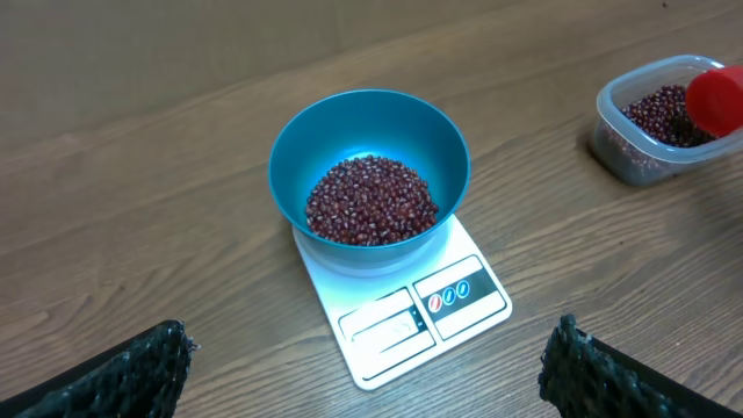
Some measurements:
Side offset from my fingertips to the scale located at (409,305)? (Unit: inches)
1.3 inches to the right
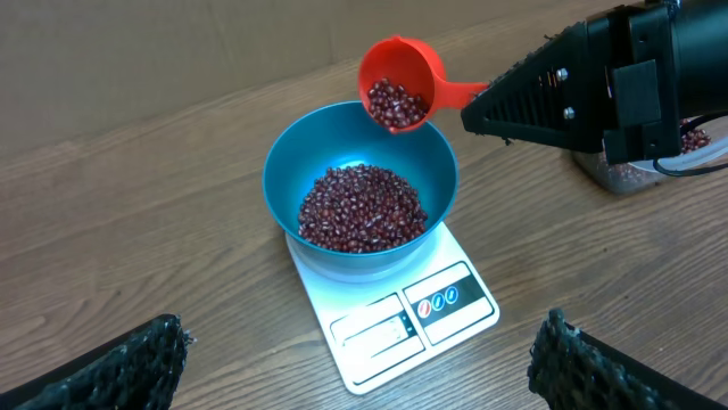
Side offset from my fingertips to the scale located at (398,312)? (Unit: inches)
1.2 inches to the right
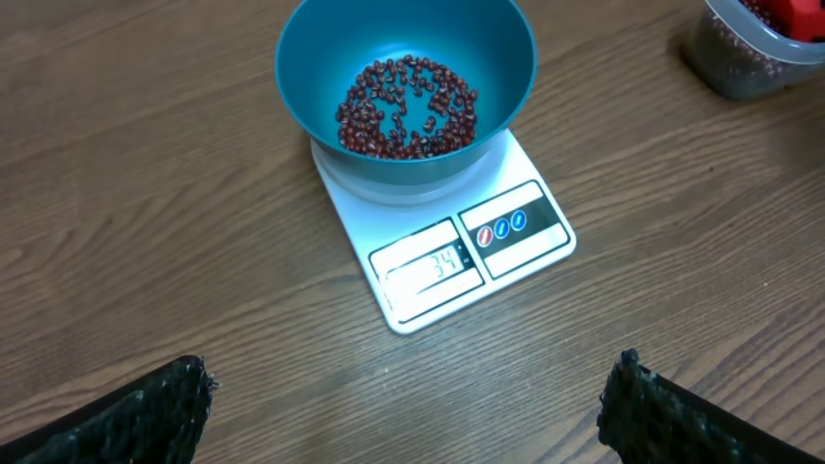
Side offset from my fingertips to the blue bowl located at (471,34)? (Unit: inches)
1.7 inches to the right
